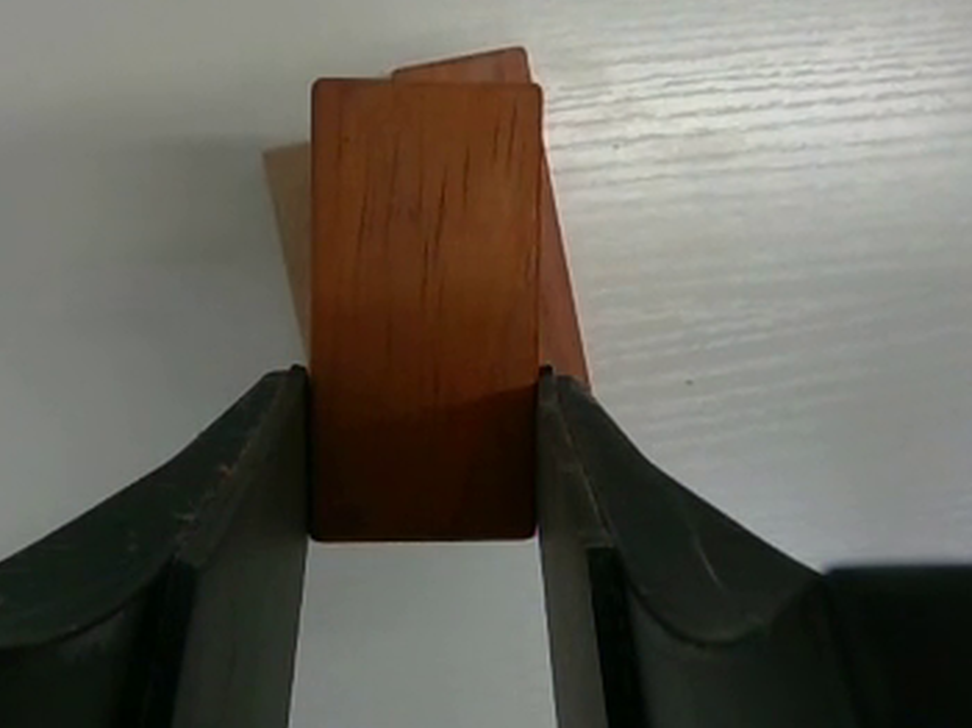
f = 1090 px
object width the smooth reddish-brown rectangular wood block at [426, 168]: 0.029 m
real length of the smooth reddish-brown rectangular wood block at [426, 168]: 0.058 m
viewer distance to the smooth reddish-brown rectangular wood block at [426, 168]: 0.139 m
